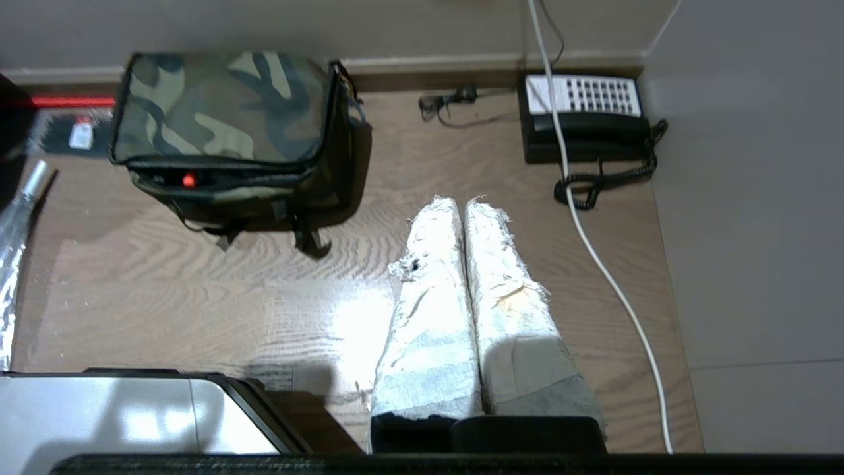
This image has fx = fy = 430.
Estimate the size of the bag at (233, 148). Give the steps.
Real size ≈ 30.5 cm
Edges: (221, 234), (248, 51)
Size in the image = √((248 − 221)² + (234 − 51)²) = 185 px
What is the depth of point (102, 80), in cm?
79.0
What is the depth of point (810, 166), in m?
0.420
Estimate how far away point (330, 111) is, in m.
0.618
